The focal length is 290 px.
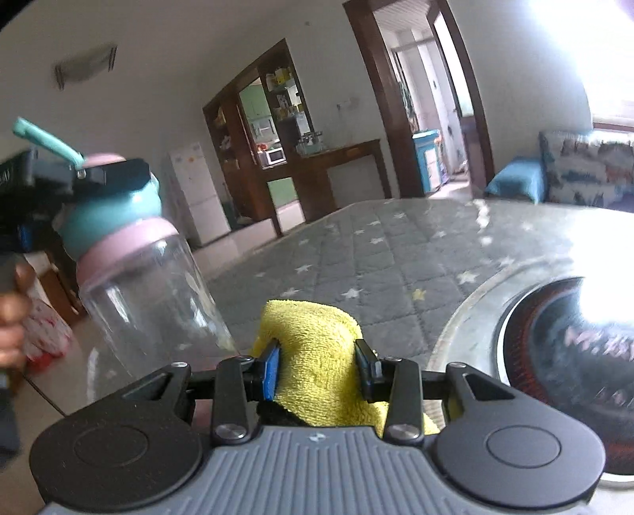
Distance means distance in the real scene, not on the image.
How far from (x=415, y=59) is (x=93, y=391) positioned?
4.234 meters

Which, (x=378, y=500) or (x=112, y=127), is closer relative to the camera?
(x=378, y=500)

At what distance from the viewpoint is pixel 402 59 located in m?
3.030

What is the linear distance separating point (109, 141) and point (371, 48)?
3300mm

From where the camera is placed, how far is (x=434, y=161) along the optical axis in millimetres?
3121

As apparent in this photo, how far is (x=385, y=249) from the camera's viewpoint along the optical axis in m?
0.430

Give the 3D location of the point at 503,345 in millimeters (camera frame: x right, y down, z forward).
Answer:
(140, 54, 189)

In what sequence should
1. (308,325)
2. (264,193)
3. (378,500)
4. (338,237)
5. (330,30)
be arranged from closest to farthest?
(378,500) < (308,325) < (338,237) < (330,30) < (264,193)

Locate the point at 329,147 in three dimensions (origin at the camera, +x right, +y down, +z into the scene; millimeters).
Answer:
(110, -1133, 2523)

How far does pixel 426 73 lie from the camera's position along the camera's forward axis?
300.0cm

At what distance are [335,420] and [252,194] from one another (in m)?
3.983

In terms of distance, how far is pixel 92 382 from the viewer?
0.287 meters

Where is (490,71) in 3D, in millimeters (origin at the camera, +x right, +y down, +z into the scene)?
(1148, -1340, 1390)

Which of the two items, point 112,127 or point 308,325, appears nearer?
point 308,325

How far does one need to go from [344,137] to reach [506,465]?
2.648 metres

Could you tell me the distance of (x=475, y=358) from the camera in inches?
7.50

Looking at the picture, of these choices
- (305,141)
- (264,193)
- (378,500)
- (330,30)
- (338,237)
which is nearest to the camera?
(378,500)

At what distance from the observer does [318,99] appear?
7.661 ft

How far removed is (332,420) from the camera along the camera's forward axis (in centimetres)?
9.6

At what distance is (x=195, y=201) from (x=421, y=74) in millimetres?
3487

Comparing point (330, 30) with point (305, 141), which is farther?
point (305, 141)

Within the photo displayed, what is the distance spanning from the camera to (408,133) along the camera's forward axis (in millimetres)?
2253

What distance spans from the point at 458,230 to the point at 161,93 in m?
4.316
